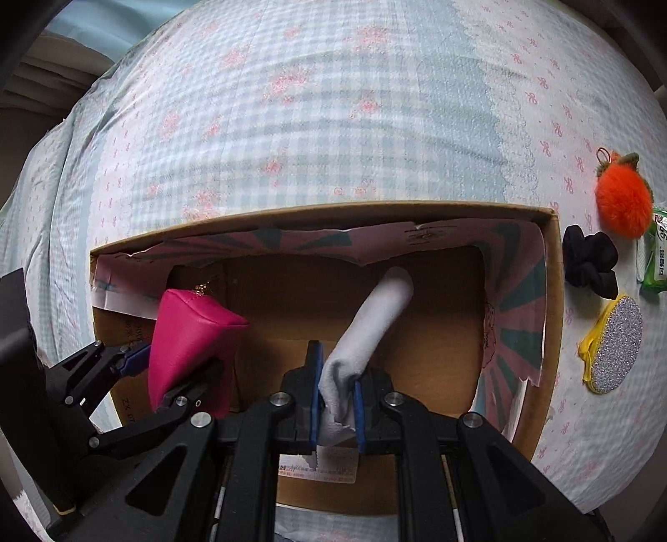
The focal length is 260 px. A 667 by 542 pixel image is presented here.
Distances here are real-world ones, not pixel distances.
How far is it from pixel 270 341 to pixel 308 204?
0.394 feet

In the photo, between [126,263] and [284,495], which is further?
[126,263]

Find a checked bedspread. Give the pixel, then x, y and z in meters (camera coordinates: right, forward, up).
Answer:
(292, 125), at (-0.039, 0.199, 0.146)

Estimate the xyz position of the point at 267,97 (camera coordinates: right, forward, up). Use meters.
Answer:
(-0.068, 0.201, 0.191)

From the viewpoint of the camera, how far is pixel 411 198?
7.31 inches

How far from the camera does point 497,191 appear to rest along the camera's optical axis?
0.554 ft

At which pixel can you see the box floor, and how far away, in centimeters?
(292, 306), 20.6 centimeters

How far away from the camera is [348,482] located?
127mm

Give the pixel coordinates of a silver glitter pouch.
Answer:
[615,346]

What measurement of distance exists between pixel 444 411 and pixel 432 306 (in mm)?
93

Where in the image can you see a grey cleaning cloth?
(367,329)

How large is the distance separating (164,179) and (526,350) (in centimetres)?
36.7

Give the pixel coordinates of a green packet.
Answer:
(657, 259)

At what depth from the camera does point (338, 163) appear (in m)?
0.194

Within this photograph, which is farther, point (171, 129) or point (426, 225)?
point (171, 129)

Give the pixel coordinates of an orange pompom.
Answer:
(623,200)

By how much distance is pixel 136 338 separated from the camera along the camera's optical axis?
18.4 cm

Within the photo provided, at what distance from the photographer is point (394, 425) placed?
7.2 cm

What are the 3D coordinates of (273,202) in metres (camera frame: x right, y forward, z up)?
(-0.053, 0.209, 0.071)

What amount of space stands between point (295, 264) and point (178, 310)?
3.87 inches

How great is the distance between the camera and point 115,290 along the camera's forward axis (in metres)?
0.163

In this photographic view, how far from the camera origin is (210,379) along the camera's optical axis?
138mm

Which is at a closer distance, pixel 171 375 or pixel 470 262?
pixel 171 375
